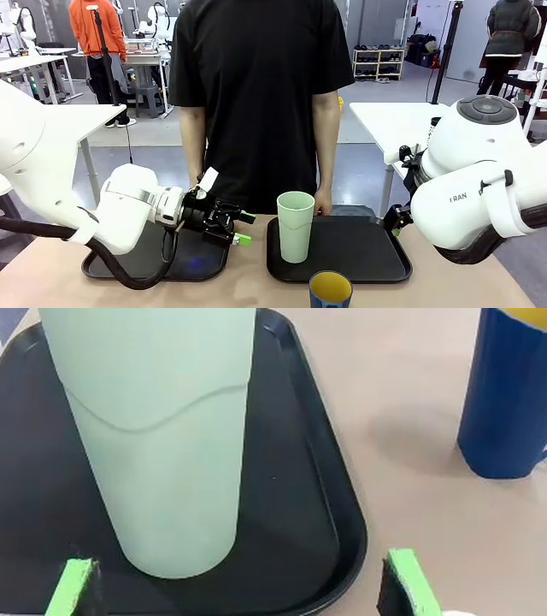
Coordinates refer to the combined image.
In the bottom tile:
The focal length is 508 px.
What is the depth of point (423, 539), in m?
0.28
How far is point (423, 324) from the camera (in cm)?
49.8
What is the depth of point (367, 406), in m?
0.38
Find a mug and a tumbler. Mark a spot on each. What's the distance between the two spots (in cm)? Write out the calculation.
Mug: pixel (529, 382), depth ≈ 26.1 cm
Tumbler: pixel (154, 391), depth ≈ 17.4 cm
Gap in the image plane ≈ 19.8 cm
Depth gap = 26.1 − 17.4 = 8.7 cm
Total distance = √(gap in the image plane² + depth gap²) = √(19.8² + 8.7²) = 21.6 cm
